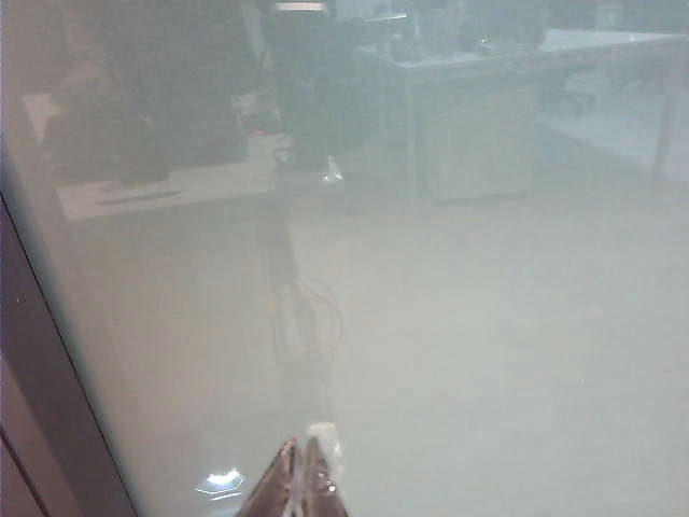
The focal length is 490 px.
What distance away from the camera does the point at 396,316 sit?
1.349ft

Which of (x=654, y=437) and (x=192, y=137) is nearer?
(x=192, y=137)

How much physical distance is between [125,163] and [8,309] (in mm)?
129

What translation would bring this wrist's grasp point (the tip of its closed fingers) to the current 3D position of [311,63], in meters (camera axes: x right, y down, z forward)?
(-0.016, -0.163, 0.223)

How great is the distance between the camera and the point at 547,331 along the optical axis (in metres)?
0.419

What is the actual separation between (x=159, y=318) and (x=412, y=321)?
207mm

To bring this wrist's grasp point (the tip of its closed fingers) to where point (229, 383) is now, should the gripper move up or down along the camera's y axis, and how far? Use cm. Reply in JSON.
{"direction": "down", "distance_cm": 7.4}

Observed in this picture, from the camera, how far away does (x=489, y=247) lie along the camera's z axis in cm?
38.5

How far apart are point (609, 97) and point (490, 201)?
103mm

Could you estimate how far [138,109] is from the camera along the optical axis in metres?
0.325

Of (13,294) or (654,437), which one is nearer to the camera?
(13,294)

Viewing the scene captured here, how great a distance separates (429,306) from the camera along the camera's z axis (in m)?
0.409

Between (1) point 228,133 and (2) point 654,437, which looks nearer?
(1) point 228,133

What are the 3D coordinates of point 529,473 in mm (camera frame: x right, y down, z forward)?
(180, 218, 496)

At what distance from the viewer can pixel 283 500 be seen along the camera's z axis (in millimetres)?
78

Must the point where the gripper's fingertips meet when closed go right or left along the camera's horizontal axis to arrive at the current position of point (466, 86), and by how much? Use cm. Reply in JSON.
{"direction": "right", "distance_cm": 8.7}

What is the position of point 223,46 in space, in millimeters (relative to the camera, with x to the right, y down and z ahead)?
(-81, -133, 312)

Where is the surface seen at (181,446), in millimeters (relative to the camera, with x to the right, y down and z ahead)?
(-158, 177, 459)

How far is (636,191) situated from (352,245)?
0.213 metres

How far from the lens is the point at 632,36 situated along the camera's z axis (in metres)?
0.316

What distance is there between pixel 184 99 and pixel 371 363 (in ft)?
0.851

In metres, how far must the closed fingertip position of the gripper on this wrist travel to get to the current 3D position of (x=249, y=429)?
0.391

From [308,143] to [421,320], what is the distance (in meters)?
0.176

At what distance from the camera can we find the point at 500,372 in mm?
443

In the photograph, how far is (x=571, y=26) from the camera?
0.313 m
